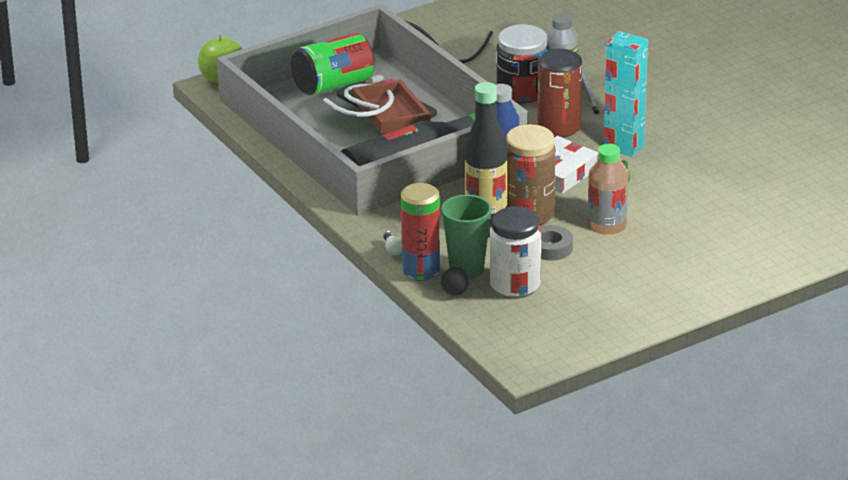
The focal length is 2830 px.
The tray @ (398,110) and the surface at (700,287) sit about 0.6 meters from each other.
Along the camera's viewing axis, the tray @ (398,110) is 4.3 meters out.
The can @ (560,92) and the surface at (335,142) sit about 0.3 meters from each other.
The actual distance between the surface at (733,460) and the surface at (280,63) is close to 1.2 meters.
